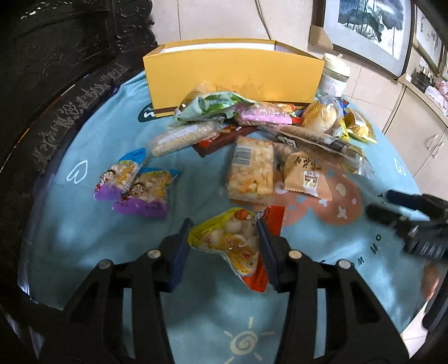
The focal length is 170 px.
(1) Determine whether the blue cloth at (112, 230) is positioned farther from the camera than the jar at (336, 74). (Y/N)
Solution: N
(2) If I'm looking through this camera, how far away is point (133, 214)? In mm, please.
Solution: 167 millimeters
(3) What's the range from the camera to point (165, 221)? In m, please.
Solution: 0.165 meters
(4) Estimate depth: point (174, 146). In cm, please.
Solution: 22.3 centimeters
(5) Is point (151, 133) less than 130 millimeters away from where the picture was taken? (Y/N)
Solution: N
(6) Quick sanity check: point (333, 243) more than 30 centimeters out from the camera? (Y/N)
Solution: N
